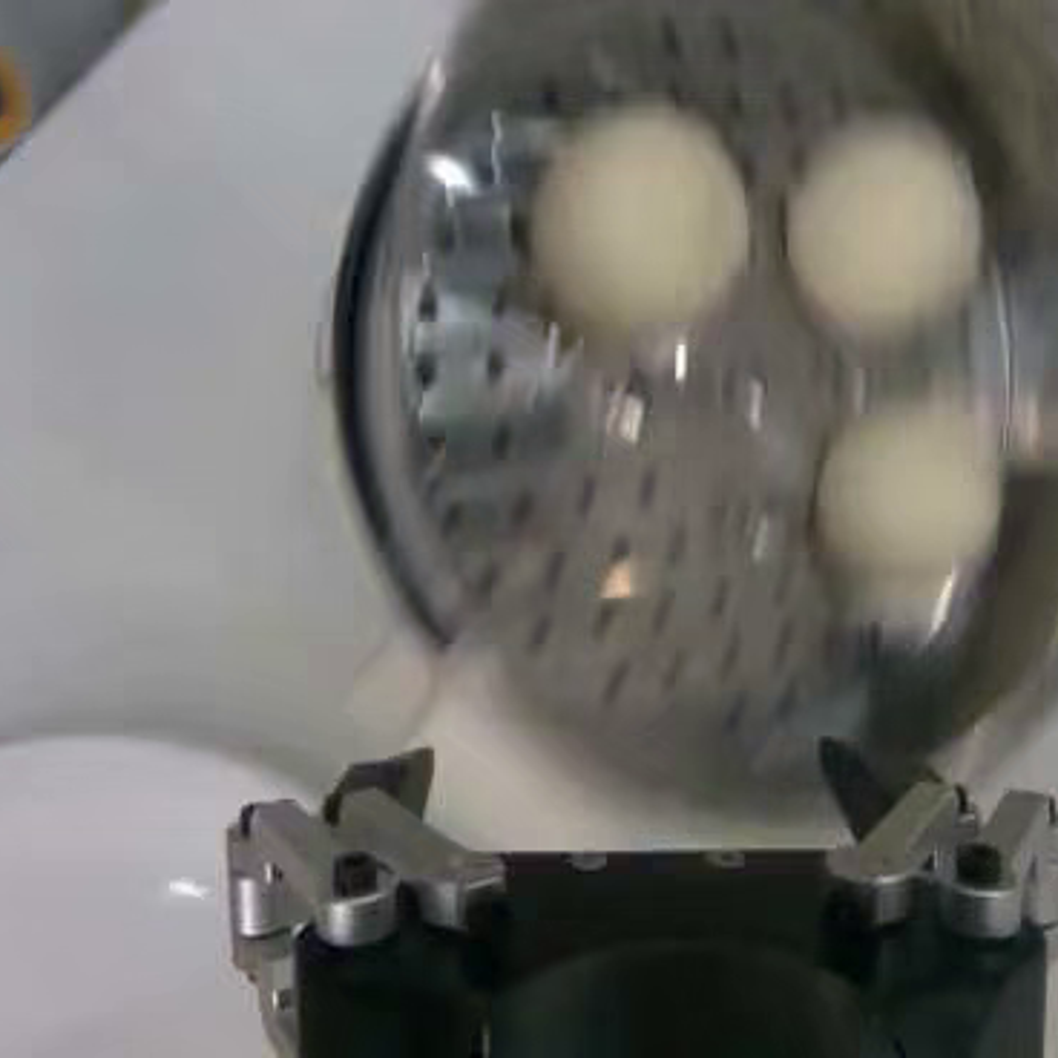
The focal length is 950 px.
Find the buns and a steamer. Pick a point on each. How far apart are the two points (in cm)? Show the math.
Buns: pixel (642, 214), depth ≈ 30.5 cm
Steamer: pixel (530, 518), depth ≈ 33.2 cm
Offset across the image ≈ 10.5 cm
Depth offset = 33.2 - 30.5 = 2.7 cm
Straight-line distance = sqrt(offset across the image^2 + depth offset^2) = sqrt(10.5^2 + 2.7^2) = 10.8 cm
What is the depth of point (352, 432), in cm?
29.0
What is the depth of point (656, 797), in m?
0.298
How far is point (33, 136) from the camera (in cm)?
39.4
